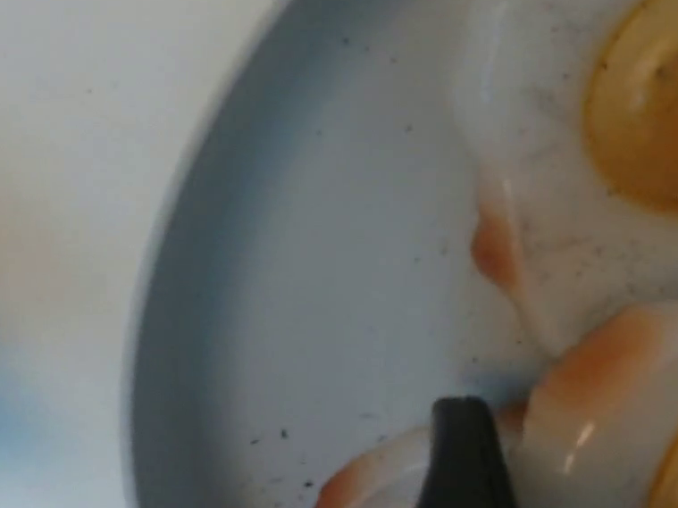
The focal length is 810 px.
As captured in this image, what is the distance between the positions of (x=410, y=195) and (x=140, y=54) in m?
0.04

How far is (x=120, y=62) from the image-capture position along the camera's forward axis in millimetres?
119

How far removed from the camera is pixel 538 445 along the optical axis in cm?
10.5

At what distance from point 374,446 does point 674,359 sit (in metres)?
0.06

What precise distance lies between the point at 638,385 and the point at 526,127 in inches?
1.60

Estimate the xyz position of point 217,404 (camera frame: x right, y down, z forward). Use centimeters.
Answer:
(-2.0, 2.5, 13.3)

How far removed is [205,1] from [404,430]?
0.256ft

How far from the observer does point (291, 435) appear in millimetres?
139

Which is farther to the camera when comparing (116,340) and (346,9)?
(116,340)

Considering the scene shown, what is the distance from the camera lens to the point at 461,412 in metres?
0.11

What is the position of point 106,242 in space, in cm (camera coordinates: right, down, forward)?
(-3.6, -0.2, 12.7)

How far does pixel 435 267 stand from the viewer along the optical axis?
13.1cm

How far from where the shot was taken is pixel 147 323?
0.12 m

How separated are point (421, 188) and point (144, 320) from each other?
4.6 cm

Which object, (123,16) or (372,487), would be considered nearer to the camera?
(123,16)

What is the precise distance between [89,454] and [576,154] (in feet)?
0.31

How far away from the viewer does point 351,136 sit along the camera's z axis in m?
0.12

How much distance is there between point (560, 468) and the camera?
0.10 metres

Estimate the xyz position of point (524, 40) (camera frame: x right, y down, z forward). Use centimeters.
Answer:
(2.6, -3.0, 11.5)

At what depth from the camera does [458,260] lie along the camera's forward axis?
0.13 meters
